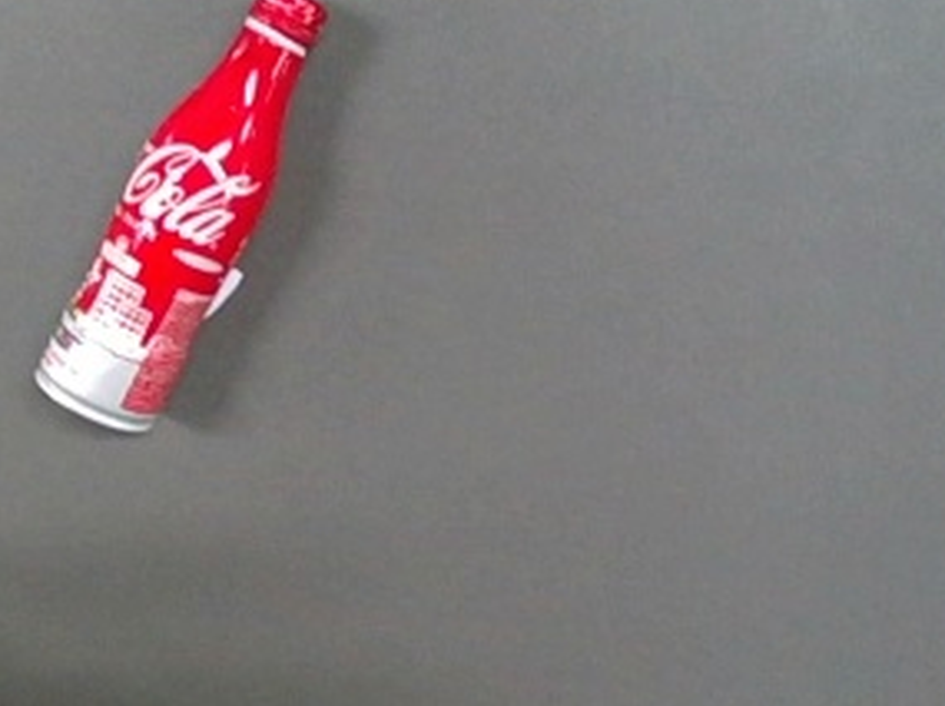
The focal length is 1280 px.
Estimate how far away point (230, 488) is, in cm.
56.2
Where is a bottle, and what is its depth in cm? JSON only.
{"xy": [177, 220], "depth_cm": 49.1}
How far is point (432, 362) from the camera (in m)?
0.546
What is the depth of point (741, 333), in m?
0.536
